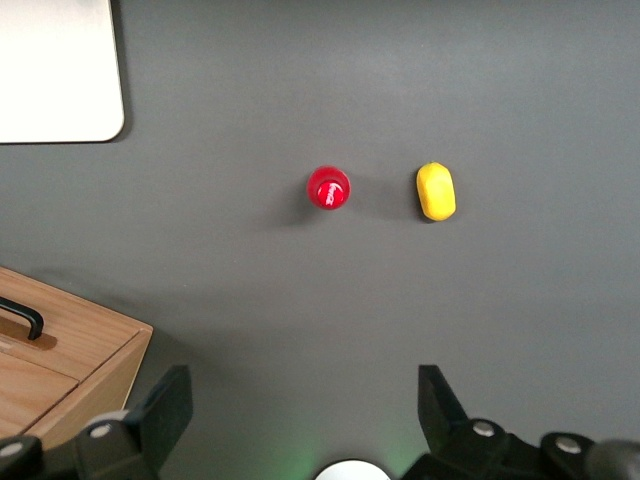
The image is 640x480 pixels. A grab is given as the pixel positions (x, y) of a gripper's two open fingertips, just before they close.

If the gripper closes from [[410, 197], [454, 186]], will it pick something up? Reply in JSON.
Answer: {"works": true}

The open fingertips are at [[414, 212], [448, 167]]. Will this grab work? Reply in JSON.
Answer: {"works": true}

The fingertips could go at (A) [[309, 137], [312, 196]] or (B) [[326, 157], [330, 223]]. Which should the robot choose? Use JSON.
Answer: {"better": "B", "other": "finger_hits_object"}

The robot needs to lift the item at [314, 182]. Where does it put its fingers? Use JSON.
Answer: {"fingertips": [[327, 158], [329, 222]]}

